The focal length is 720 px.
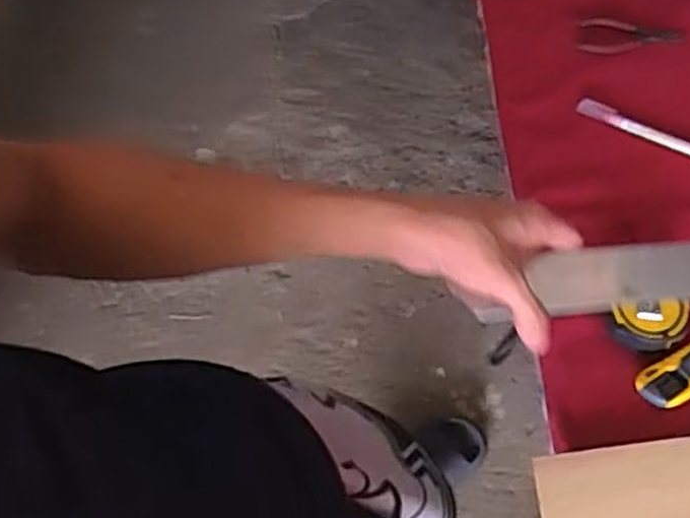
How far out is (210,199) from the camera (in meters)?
0.406

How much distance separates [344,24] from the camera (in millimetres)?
1888

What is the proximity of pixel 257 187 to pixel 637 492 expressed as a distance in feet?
1.207

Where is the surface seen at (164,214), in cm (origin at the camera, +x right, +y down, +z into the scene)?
(-9.6, -2.6, 41.0)

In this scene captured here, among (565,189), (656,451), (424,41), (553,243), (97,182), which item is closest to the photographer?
(97,182)

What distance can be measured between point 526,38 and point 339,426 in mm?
445

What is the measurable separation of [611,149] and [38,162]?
0.507 meters

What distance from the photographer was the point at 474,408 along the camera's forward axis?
1.386 m

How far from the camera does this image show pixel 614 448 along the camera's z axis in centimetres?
55.6

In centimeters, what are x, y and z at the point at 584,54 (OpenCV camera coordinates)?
(25.8, -22.0, 73.0)

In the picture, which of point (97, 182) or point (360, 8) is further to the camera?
point (360, 8)

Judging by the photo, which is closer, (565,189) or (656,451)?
(656,451)

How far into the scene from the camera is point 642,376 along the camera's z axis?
0.568m

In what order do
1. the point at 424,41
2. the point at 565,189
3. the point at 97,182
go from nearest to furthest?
the point at 97,182, the point at 565,189, the point at 424,41

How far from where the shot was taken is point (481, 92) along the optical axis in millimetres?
1690

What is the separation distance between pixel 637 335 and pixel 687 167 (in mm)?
198

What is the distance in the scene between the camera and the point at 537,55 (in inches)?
29.11

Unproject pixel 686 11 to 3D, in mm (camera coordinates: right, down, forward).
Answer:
(375, -271, 725)

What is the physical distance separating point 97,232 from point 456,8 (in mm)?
1575

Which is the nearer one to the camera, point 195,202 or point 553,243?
point 195,202

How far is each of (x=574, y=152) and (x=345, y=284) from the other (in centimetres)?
90.0

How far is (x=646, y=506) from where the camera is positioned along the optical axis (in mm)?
536

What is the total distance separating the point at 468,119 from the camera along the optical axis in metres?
1.681
